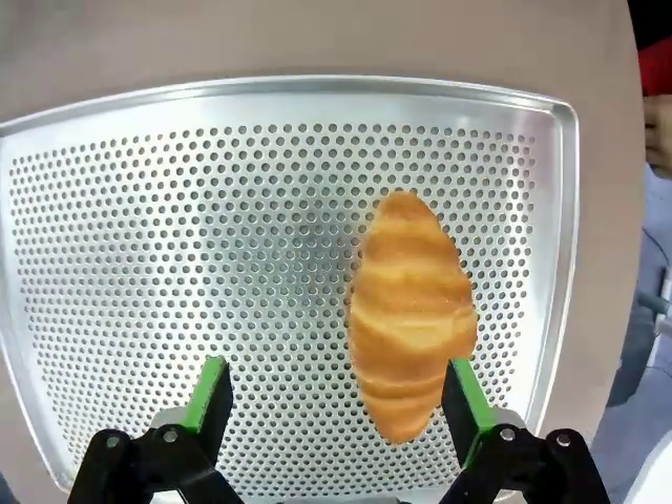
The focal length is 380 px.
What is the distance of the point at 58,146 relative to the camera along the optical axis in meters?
0.188

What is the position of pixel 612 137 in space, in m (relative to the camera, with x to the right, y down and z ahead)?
(0.194, -0.086, 0.207)

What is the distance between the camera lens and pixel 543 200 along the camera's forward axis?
213 millimetres

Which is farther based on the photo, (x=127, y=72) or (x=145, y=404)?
(x=145, y=404)

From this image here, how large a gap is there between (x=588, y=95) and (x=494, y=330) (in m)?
0.174

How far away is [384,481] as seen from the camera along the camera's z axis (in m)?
0.248

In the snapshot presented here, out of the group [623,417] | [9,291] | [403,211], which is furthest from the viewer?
[623,417]

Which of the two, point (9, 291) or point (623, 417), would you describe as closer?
point (9, 291)

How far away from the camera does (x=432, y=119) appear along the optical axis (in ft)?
0.655

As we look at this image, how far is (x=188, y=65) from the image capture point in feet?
0.612

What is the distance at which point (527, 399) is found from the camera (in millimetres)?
241

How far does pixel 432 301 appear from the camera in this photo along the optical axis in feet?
0.571

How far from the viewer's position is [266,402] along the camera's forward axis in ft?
0.749

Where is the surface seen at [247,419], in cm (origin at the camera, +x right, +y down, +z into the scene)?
(-5.9, 10.5, 23.0)

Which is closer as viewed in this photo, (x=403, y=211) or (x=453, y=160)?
(x=403, y=211)

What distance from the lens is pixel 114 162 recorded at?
0.193 metres

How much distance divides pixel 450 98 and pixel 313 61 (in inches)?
3.16

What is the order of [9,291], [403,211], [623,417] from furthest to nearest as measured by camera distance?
[623,417] > [9,291] > [403,211]

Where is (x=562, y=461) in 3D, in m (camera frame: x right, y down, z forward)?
(0.056, 0.050, 0.073)

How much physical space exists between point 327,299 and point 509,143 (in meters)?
0.144

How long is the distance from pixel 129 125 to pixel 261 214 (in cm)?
9.7

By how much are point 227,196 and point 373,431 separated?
0.176m

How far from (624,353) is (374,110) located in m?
1.001
